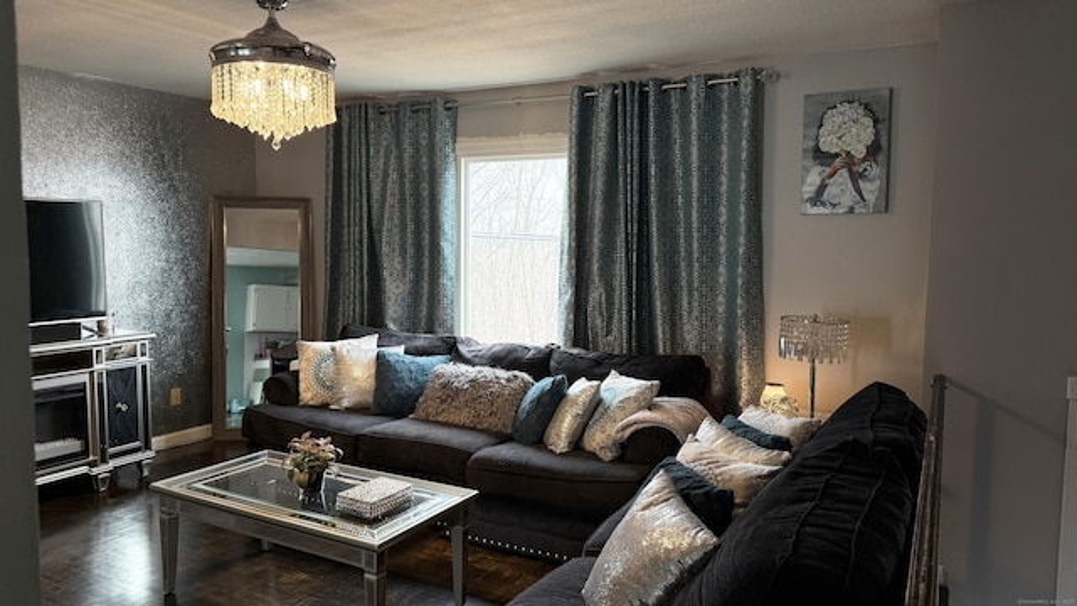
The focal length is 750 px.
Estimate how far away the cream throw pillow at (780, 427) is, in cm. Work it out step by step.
Opposite edges: (738, 416), (813, 432)
Physical span ≈ 29.7 cm
Span in pixels = √((813 - 738)² + (432 - 416)²) = 77 px
Distance = focal length · physical span / span in pixels = 750 · 29.7 / 77 = 289.3 cm
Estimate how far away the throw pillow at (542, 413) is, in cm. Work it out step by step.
Opposite edges: (556, 375), (521, 444)
Physical span ≈ 39.6 cm
Span in pixels = √((556 - 521)² + (444 - 375)²) = 77 px
Distance = focal length · physical span / span in pixels = 750 · 39.6 / 77 = 385.7 cm
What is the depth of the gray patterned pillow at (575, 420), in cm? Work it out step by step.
Opposite edges: (590, 380), (553, 452)
Physical span ≈ 40.4 cm
Span in pixels = √((590 - 553)² + (452 - 380)²) = 81 px
Distance = focal length · physical span / span in pixels = 750 · 40.4 / 81 = 374.1 cm
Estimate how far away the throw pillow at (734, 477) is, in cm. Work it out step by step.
Opposite edges: (687, 440), (752, 499)
Physical span ≈ 28.4 cm
Span in pixels = √((752 - 687)² + (499 - 440)²) = 88 px
Distance = focal length · physical span / span in pixels = 750 · 28.4 / 88 = 242.0 cm
